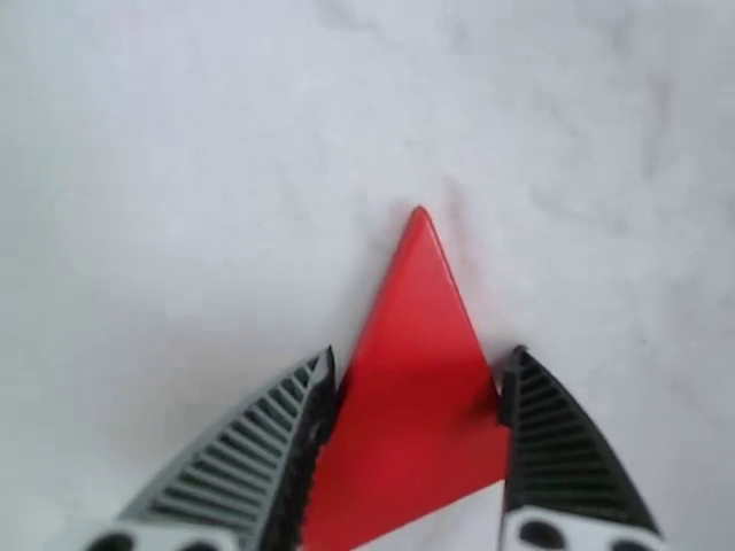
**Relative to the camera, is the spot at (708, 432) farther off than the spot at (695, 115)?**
yes

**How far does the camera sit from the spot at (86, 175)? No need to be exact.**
0.11 m

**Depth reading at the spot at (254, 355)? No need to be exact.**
0.12 m

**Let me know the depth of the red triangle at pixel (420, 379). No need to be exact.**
0.11 m

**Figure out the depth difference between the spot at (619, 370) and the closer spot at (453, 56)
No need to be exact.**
0.02 m

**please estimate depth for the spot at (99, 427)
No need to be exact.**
0.13 m

